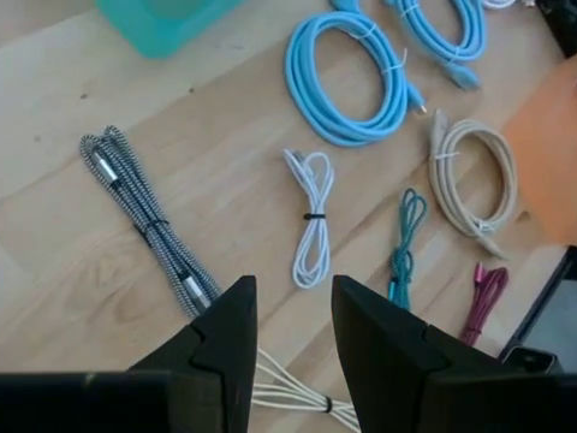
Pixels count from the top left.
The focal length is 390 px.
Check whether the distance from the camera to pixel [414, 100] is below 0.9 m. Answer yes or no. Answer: Yes.
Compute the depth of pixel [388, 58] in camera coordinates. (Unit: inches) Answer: 16.5 in.
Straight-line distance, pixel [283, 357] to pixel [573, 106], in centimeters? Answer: 58.3 cm.
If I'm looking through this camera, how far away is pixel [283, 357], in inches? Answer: 13.1 in.
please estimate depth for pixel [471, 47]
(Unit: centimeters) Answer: 48.0 cm.
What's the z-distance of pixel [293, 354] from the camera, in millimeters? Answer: 338 mm.
